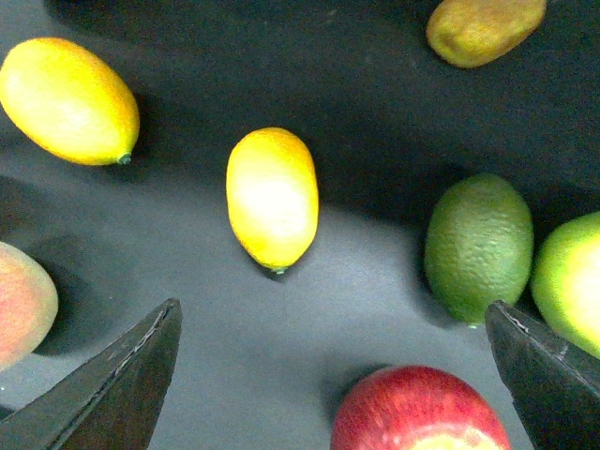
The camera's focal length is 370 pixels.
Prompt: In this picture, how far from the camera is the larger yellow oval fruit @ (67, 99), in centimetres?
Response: 20.7 centimetres

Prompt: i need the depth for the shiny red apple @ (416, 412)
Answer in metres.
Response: 0.168 metres

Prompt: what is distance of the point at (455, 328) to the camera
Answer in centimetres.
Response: 23.1 centimetres

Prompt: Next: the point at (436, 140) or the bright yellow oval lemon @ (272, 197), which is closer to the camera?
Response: the bright yellow oval lemon @ (272, 197)

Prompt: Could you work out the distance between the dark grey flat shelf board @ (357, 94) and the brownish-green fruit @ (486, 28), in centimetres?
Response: 8.8 centimetres

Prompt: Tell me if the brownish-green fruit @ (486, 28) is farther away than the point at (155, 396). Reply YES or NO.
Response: YES

